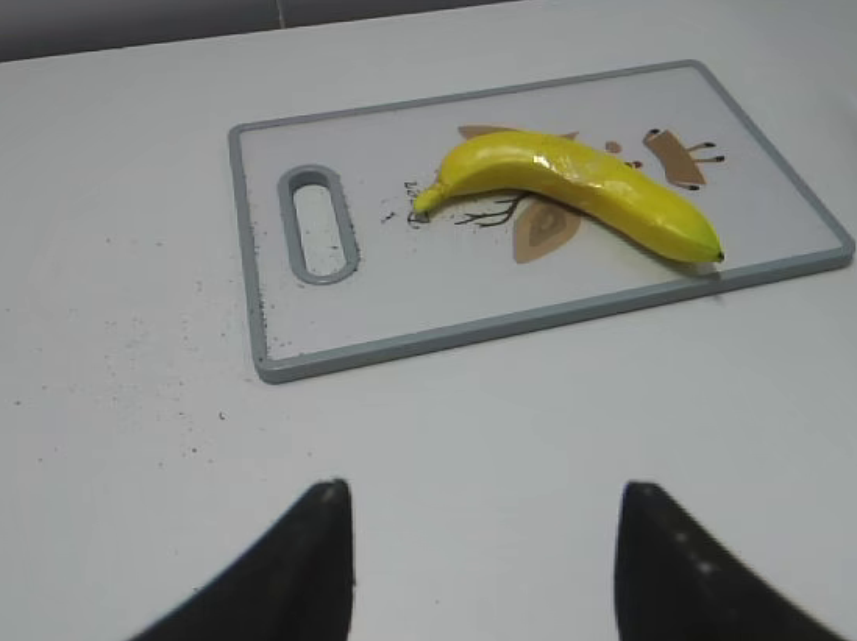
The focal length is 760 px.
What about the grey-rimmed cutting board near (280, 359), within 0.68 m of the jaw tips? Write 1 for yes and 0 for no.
1
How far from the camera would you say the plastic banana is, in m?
0.468
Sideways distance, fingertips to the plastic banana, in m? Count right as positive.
0.061
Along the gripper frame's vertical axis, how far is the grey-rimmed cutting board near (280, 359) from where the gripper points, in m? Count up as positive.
-0.087
